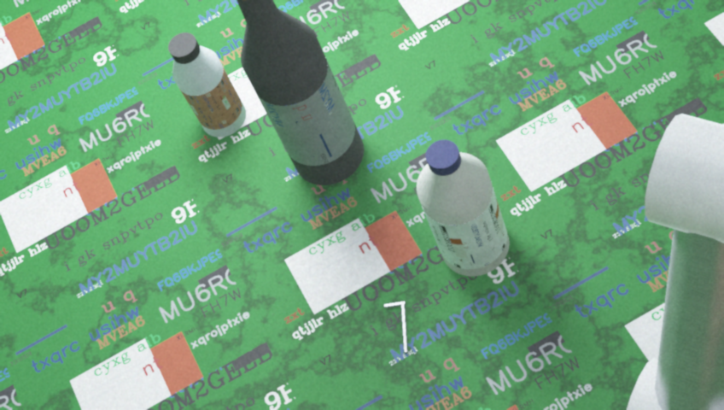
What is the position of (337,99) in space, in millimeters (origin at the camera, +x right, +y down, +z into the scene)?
(-24, -103, 1431)

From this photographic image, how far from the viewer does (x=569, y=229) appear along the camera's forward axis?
1.422 meters

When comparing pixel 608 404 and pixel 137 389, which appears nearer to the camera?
pixel 608 404

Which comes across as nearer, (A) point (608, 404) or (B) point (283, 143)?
(A) point (608, 404)

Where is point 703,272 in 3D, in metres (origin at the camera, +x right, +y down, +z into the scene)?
(0.235, 0.046, 1.007)

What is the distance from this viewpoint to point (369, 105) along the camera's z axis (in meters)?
1.552

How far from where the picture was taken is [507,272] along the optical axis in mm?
1414

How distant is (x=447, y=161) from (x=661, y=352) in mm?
288

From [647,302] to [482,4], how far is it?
40.2 cm

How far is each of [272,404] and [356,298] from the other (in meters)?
0.133

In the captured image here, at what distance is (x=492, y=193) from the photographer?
1.342 metres

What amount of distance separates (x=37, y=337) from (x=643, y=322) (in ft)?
2.016

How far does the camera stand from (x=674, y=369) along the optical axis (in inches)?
42.34

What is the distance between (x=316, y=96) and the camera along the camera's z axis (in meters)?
1.392

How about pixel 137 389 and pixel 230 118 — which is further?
pixel 230 118

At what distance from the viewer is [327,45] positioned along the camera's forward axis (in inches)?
63.20

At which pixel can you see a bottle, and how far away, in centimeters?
[206,86], 150.1 centimeters

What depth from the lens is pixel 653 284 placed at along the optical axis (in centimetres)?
137.2
